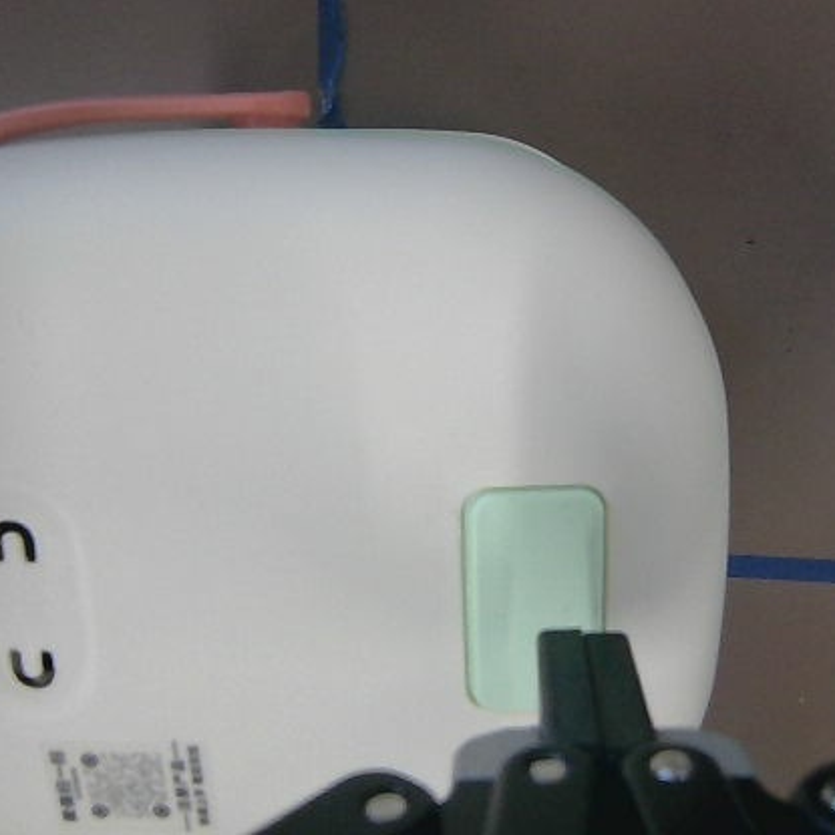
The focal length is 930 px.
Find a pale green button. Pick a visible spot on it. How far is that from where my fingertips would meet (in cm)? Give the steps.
Where the fingertips would meet: at (584, 695), depth ≈ 16.0 cm
Pale green button: at (534, 538), depth ≈ 17.8 cm
Forward = object depth − fingertip depth = 17.8 − 16.0 = 1.8 cm
Right of the fingertips ≈ -0.8 cm
Down from the fingertips ≈ -2.3 cm
Straight-line distance = √(forward² + right² + down²) = √(1.8² + (-0.8)² + (-2.3)²) = 3.0 cm
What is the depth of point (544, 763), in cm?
11.4
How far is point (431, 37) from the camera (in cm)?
31.7
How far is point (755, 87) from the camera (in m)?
0.321
